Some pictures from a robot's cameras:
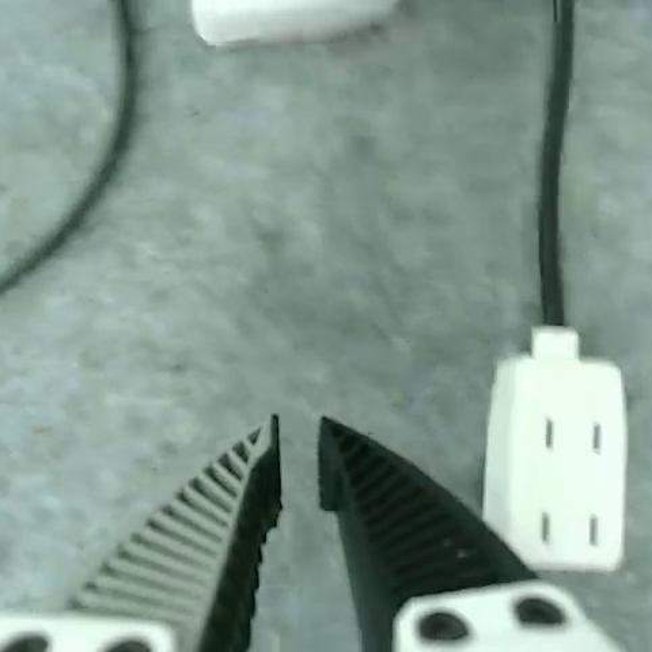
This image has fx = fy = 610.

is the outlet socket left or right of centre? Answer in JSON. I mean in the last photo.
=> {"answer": "right"}
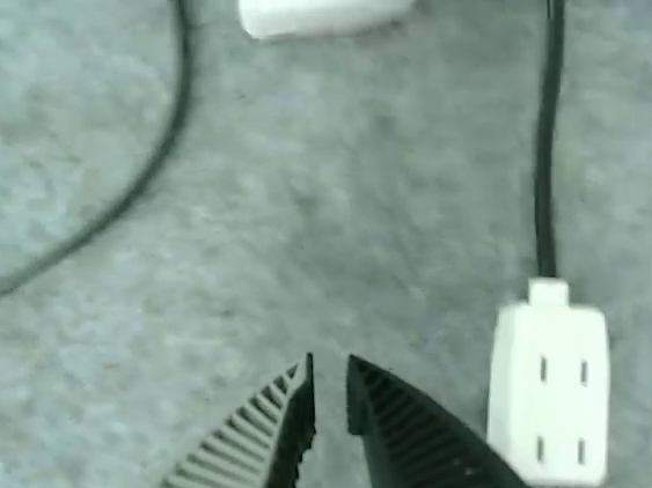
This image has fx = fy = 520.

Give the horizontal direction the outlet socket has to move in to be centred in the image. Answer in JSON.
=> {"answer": "left"}
